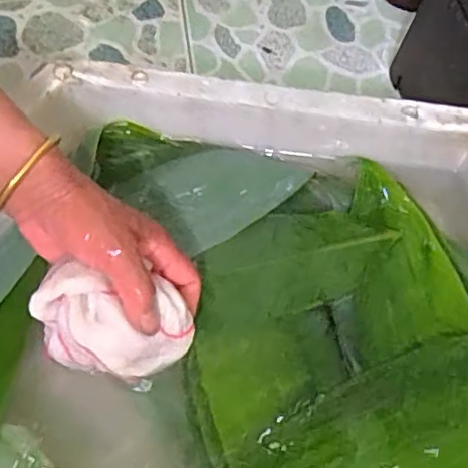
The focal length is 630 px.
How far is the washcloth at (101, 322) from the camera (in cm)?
38.8
